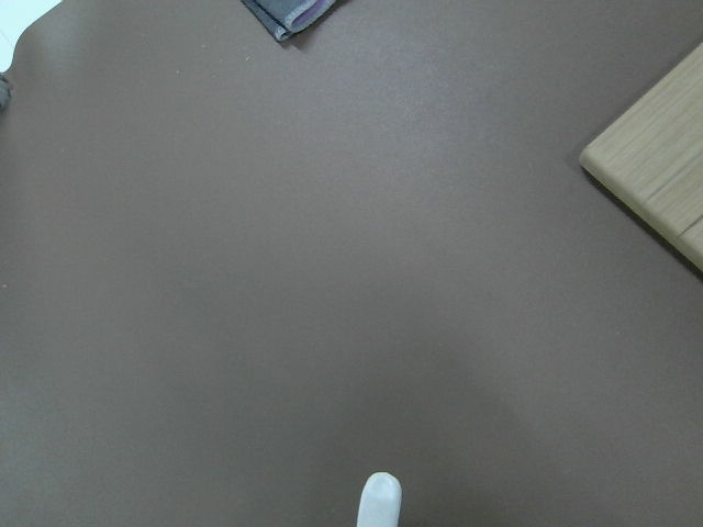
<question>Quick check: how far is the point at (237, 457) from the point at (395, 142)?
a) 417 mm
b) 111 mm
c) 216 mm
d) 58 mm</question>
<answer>c)</answer>
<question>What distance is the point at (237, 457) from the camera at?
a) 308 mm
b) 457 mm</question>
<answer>a)</answer>
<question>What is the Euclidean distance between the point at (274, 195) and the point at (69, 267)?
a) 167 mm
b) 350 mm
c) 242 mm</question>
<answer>a)</answer>
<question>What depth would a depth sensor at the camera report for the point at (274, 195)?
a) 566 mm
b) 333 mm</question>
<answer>b)</answer>
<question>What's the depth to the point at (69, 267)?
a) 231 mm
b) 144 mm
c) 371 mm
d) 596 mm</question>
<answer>c)</answer>
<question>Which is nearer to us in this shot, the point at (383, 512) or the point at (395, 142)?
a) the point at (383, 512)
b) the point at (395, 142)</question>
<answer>a)</answer>
